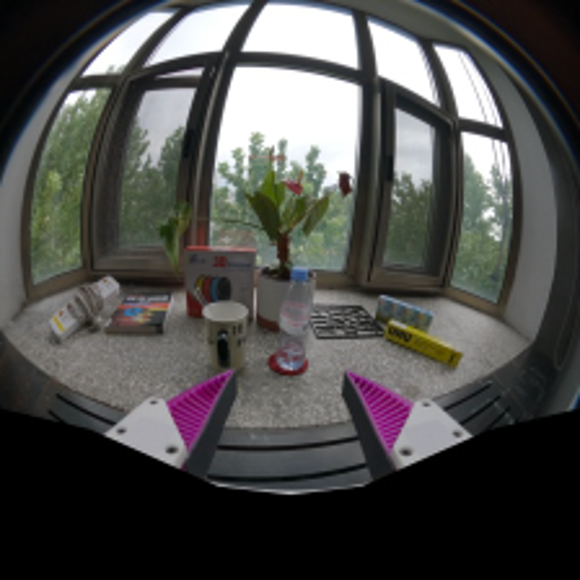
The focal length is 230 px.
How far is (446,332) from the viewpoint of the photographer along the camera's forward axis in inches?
27.10

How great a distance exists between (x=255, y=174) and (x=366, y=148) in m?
0.528

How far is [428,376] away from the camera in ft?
1.491

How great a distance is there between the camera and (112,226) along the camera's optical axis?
790mm

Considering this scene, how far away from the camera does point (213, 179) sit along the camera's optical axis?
0.837m

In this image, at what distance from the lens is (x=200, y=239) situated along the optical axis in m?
0.894

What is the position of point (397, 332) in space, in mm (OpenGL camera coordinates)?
(312, -127, -602)

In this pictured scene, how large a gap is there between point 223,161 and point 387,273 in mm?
875

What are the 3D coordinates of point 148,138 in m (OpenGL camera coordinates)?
(-0.650, 0.692, -0.696)

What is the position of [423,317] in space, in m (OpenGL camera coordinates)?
(0.425, -0.089, -0.632)

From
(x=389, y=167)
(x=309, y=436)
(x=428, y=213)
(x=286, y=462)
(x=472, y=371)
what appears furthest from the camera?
(x=428, y=213)

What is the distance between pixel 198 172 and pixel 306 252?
584 mm

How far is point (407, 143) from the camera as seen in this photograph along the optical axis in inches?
34.02

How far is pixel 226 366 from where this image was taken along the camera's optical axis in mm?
379

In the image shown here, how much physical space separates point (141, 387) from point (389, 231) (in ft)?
3.711

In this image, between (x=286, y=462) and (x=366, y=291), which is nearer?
(x=286, y=462)

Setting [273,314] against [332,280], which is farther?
[332,280]

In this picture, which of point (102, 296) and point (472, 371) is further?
point (102, 296)

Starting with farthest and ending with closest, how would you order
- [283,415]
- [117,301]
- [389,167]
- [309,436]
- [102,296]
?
[389,167] → [117,301] → [102,296] → [283,415] → [309,436]

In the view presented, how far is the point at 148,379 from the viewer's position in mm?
368

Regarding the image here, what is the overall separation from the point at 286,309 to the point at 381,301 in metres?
0.436

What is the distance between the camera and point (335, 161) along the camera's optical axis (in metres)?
0.894

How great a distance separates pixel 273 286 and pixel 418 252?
2.969 ft
